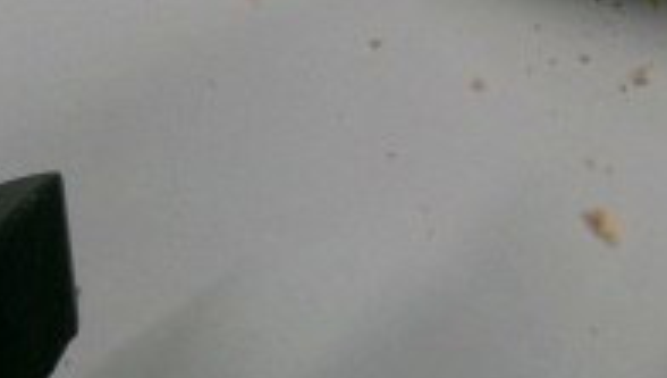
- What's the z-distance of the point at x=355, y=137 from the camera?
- About 14.9 cm
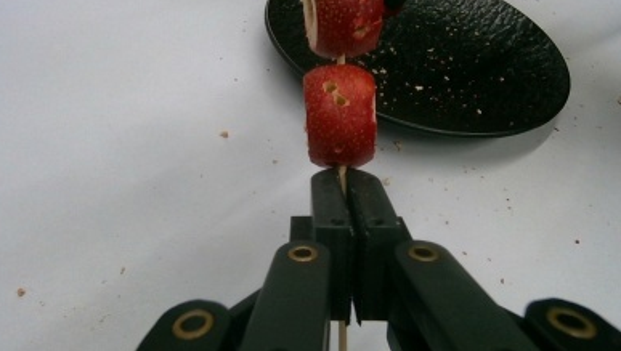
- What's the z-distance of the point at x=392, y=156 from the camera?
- About 19.5 cm
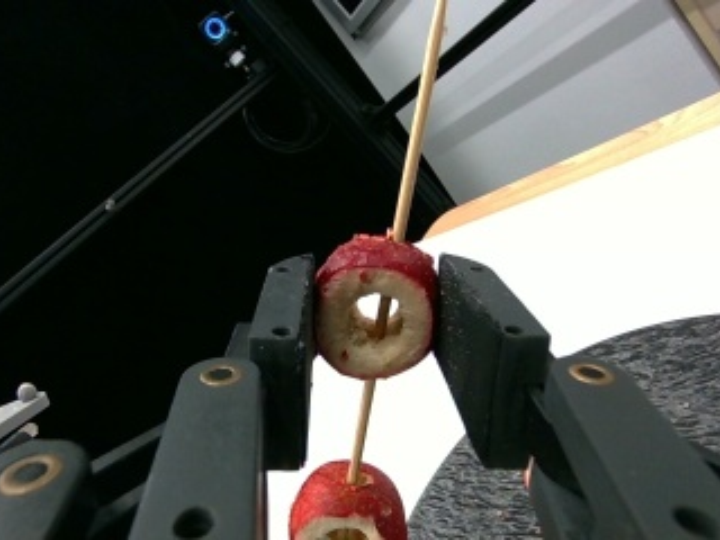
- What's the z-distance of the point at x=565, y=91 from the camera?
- About 138.6 cm
